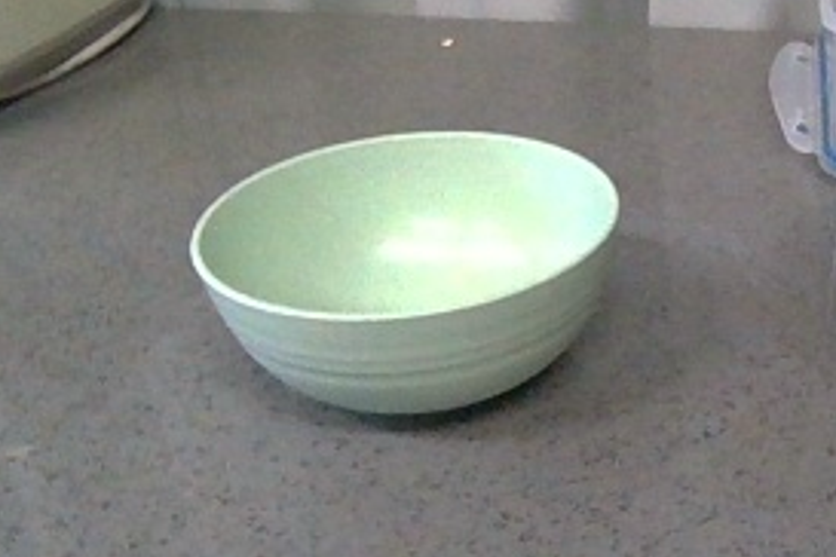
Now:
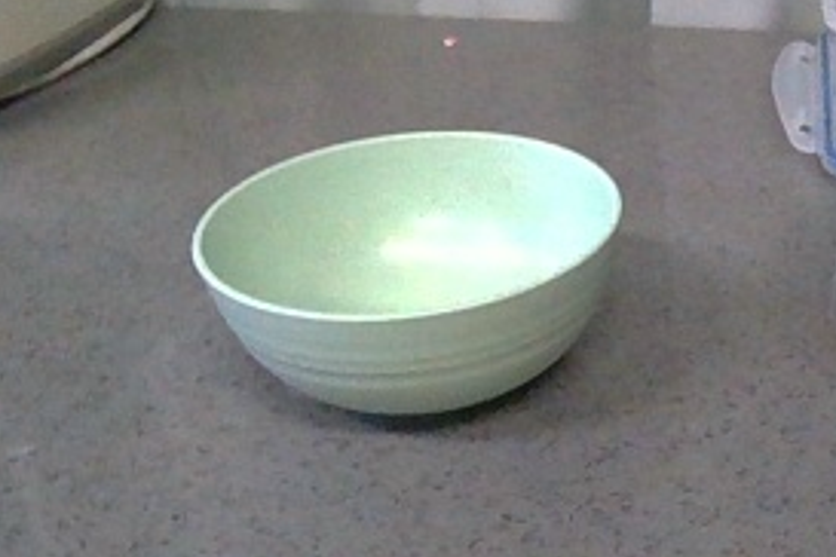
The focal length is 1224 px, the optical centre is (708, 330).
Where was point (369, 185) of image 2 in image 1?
[366, 185]
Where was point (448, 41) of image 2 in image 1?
[446, 42]
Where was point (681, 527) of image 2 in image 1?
[678, 526]
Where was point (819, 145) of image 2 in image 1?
[816, 145]
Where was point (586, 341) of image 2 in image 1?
[584, 340]
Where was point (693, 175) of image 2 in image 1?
[691, 176]
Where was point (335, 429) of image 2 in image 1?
[333, 429]
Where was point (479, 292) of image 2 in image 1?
[477, 292]
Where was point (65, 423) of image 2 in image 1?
[64, 423]
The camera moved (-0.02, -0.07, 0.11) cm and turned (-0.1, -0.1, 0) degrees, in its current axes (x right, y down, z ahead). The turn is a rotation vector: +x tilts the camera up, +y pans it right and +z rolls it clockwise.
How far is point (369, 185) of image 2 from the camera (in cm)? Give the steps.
Same point in image 1: (366, 185)
Lens distortion: small
Without the rotation = (366, 185) rotated by (0.1, 0.1, 0) degrees = (368, 183)
Disparity in y = 183 - 185 = -2 px, too small to triangulate
Depth by eye ≈ 43.8 cm
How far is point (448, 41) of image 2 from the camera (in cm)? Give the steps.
Same point in image 1: (446, 42)
Lens distortion: small
Without the rotation = (446, 42) rotated by (0.1, 0.1, 0) degrees = (448, 40)
Disparity in y = 40 - 41 = -1 px, too small to triangulate
Depth by eye ≈ 72.0 cm
